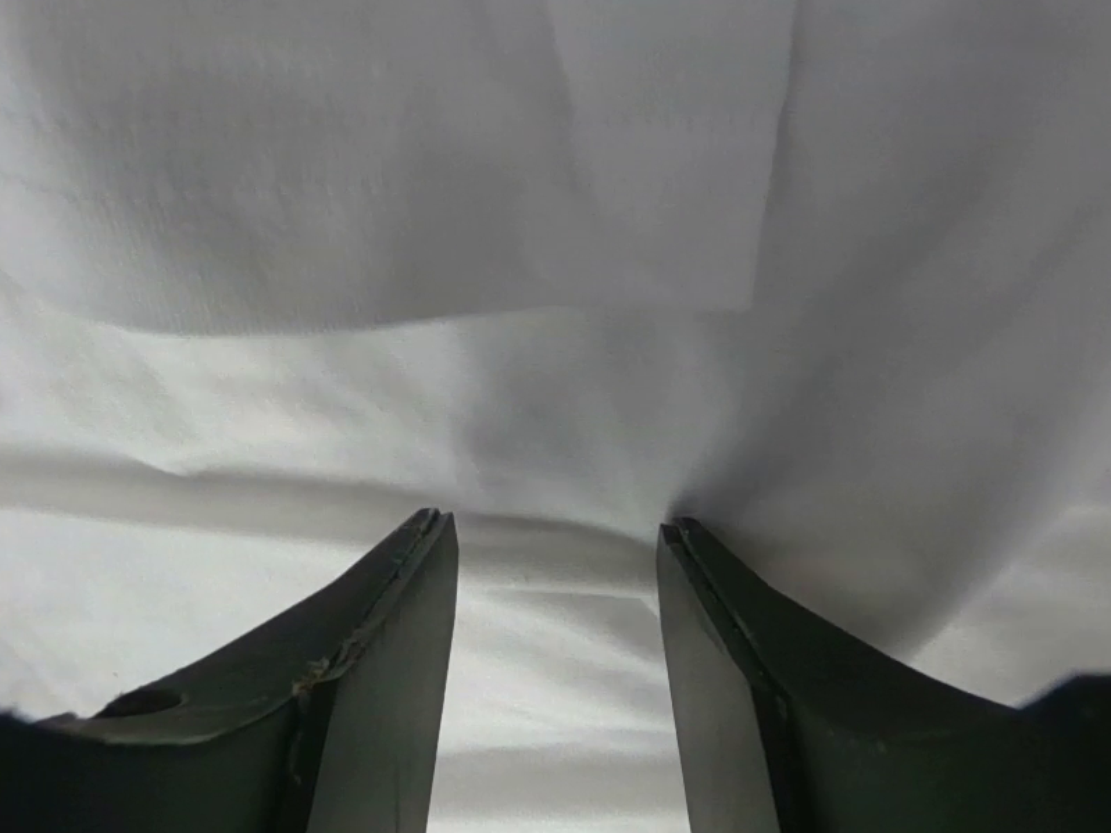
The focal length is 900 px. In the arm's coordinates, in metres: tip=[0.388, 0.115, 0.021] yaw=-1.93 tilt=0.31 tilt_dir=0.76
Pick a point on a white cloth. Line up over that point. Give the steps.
White cloth: pixel (1051, 421)
Spot straight below the gripper: (563, 498)
Gap right in the picture ≈ 0.067 m
Gap up in the picture ≈ 0.036 m
Picture right, in the arm's axes = (cos(yaw), sin(yaw)) = (cos(-1.93), sin(-1.93)) = (-0.352, -0.936)
Picture up, in the arm's axes = (-sin(yaw), cos(yaw)) = (0.936, -0.352)
Move = gap right · picture right + gap up · picture up = 0.067 · (-0.352, -0.936) + 0.036 · (0.936, -0.352) = (0.010, -0.075) m
Goal = tip + move = (0.388, 0.115) + (0.010, -0.075) = (0.398, 0.040) m
Distance to move = √(0.010² + (-0.075)²) = 0.076 m
Lined up already (within 0.02 m)? 0.076 ≥ 0.02, so no
